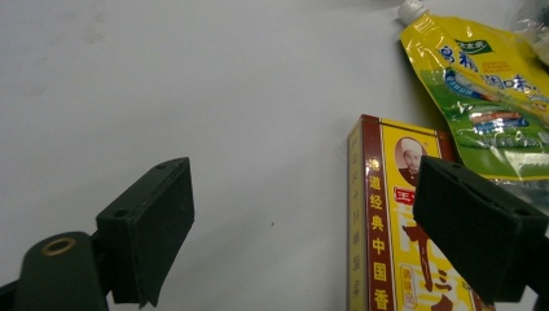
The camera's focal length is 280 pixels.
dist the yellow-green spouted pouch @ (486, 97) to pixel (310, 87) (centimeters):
11.9
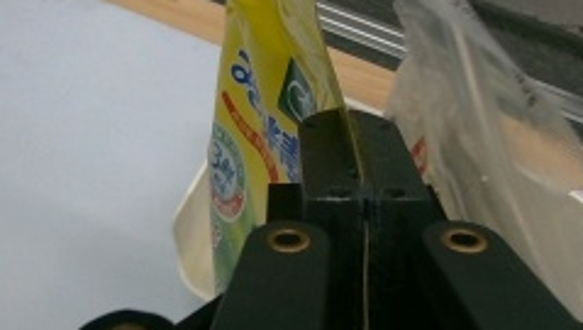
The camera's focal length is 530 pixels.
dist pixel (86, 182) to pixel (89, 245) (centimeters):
5.1
